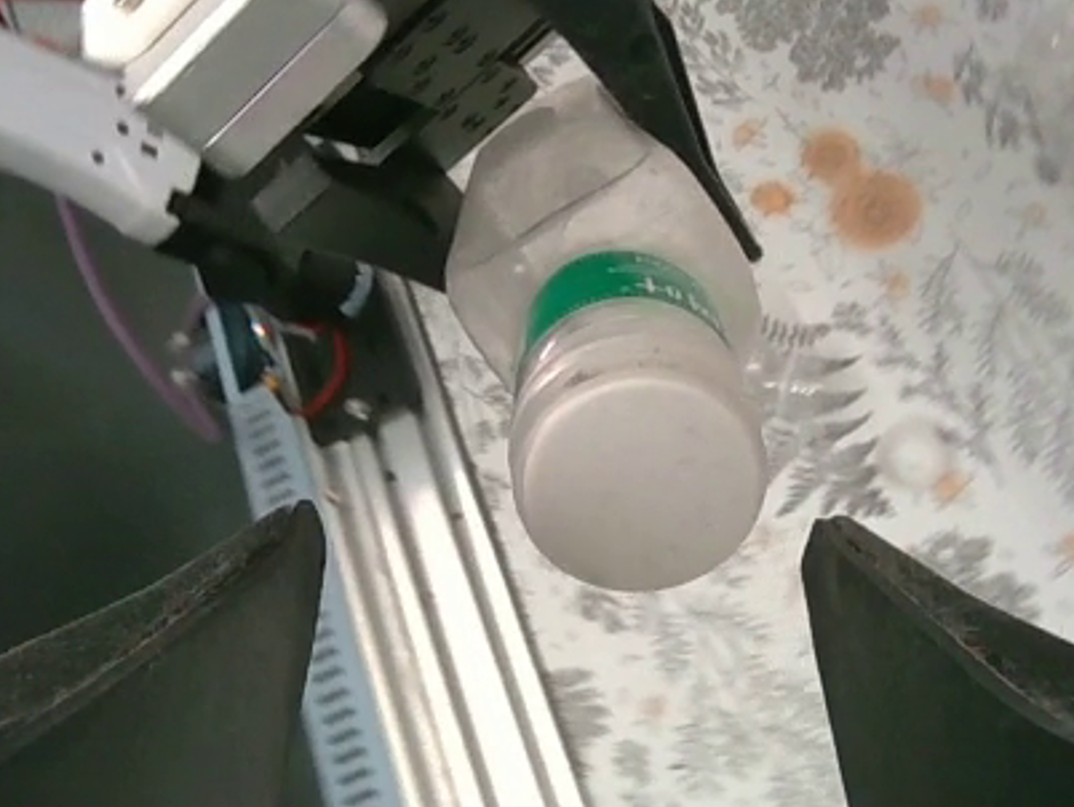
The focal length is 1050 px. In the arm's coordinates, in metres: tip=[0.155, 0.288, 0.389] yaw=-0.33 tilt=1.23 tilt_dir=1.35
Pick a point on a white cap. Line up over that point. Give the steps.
White cap: at (637, 463)
Going straight down, the gripper lands at: (588, 551)
Error right in the image ≈ 0.009 m
Error up in the image ≈ 0.011 m
Image right, in the arm's axes = (cos(yaw), sin(yaw)) = (cos(-0.33), sin(-0.33)) = (0.946, -0.324)
Image up, in the arm's axes = (-sin(yaw), cos(yaw)) = (0.324, 0.946)
Move = error right × image right + error up × image up = 0.009 × (0.946, -0.324) + 0.011 × (0.324, 0.946) = (0.012, 0.007) m
Target = tip + move = (0.155, 0.288) + (0.012, 0.007) = (0.167, 0.295) m
Distance to move = √(0.012² + 0.007²) = 0.014 m
Already lined up (within 0.02 m)? 0.014 < 0.02, so yes
